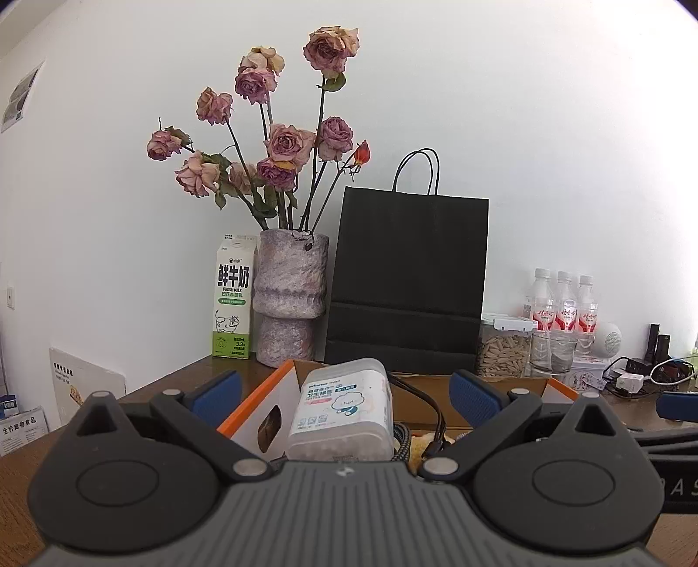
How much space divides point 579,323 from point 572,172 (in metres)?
0.342

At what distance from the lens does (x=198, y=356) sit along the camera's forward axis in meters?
0.681

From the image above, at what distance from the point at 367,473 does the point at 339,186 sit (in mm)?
622

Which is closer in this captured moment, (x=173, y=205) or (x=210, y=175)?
(x=210, y=175)

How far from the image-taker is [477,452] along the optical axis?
0.062 metres

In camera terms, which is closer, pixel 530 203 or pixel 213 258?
pixel 530 203

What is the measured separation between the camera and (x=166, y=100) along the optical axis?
672mm

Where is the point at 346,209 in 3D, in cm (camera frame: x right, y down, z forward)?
(0.0, -13.9, 53.7)

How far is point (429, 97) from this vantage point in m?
0.607

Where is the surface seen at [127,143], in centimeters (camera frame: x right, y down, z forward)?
(-61.3, -41.6, 69.0)

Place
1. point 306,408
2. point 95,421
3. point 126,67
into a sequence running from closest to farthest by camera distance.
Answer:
1. point 95,421
2. point 306,408
3. point 126,67

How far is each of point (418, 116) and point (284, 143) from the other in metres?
0.343

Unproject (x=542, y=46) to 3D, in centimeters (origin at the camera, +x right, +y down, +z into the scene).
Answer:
(52.5, -65.7, 56.2)

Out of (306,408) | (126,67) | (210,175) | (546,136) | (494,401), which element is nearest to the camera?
(494,401)

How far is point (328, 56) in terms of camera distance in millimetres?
349

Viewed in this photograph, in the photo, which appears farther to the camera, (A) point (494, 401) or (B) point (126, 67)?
(B) point (126, 67)

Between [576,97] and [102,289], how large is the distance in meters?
1.356

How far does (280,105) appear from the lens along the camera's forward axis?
2.101ft

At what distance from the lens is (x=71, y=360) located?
73.9cm

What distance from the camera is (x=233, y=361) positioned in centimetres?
55.6

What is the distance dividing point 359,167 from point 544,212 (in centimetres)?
43.9

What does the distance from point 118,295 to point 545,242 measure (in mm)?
1032

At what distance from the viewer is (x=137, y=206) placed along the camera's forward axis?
690 millimetres
